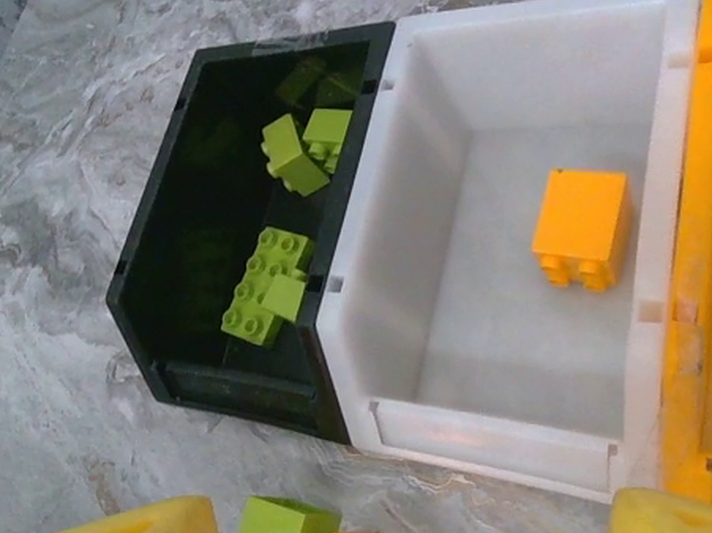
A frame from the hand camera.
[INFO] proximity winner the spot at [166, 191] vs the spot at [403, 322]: the spot at [403, 322]
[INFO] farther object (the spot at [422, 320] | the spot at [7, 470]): the spot at [7, 470]
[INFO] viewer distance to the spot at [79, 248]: 0.456m
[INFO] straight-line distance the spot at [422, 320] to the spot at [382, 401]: 0.054m
